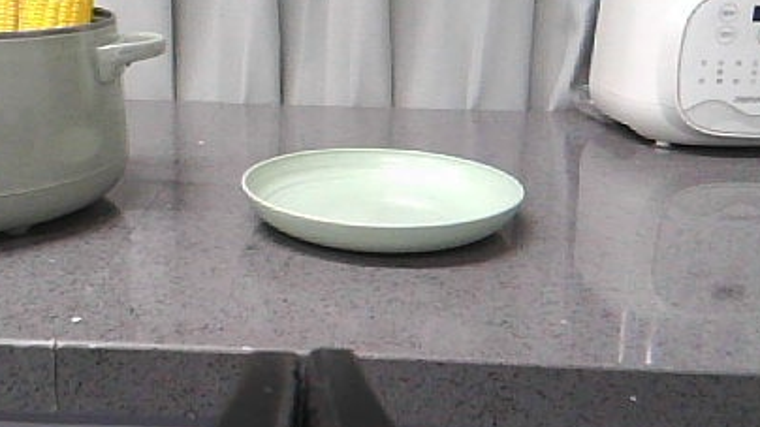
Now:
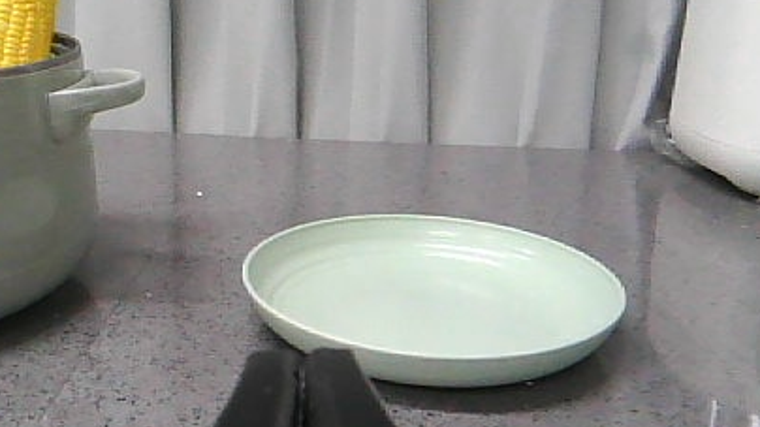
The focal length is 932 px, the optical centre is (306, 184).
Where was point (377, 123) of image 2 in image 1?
[348, 91]
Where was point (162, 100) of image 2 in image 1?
[165, 73]
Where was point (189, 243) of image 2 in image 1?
[196, 175]
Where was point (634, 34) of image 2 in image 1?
[562, 14]
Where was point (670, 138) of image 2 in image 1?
[590, 99]
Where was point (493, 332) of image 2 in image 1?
[428, 222]
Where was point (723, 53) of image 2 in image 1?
[625, 25]
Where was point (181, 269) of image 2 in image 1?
[192, 191]
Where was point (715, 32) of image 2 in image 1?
[620, 9]
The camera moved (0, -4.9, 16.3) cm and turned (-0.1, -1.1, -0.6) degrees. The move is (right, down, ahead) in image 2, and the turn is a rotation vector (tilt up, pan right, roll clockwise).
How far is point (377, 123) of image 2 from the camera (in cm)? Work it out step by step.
Same point in image 1: (348, 91)
Lens distortion: small
With the camera's turn undone = (348, 91) rotated by (0.1, 1.1, 0.6) degrees = (367, 90)
Parallax in y = 90 - 123 = -33 px
Pixels from centre = 90 - 184 = -94 px
Depth = (focal length * move down - pixels from centre * move ahead) / parallax = (932 * (-4.9) - (-94) * 16.3) / (-33) = (-4566.8 - (-1532.2)) / (-33) = -3034.6 / (-33) = 92.0 cm
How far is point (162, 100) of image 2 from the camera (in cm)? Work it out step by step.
Same point in image 1: (165, 73)
Lens distortion: small
With the camera's turn undone = (165, 73) rotated by (0.1, 1.1, 0.6) degrees = (184, 70)
Parallax in y = 70 - 100 = -30 px
Pixels from centre = 70 - 184 = -114 px
Depth = (focal length * move down - pixels from centre * move ahead) / parallax = (932 * (-4.9) - (-114) * 16.3) / (-30) = (-4566.8 - (-1858.2)) / (-30) = -2708.6 / (-30) = 90.3 cm
